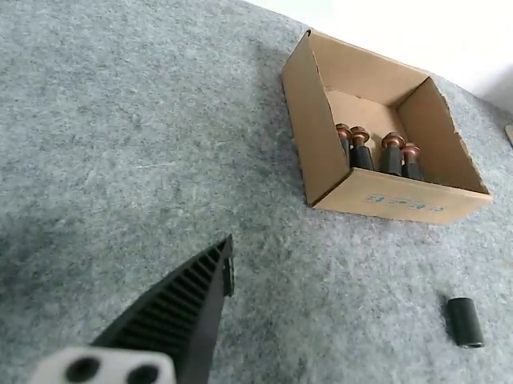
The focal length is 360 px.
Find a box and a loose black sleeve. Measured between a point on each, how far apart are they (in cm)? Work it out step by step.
Box: at (385, 199), depth ≈ 27.6 cm
Loose black sleeve: at (463, 321), depth ≈ 27.0 cm
Offset in the image plane ≈ 10.7 cm
Depth offset = 27.6 - 27.0 = 0.6 cm
Straight-line distance = sqrt(offset in the image plane^2 + depth offset^2) = sqrt(10.7^2 + 0.6^2) = 10.7 cm
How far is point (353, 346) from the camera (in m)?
0.231
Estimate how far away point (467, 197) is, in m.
0.287
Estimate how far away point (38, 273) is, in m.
0.176
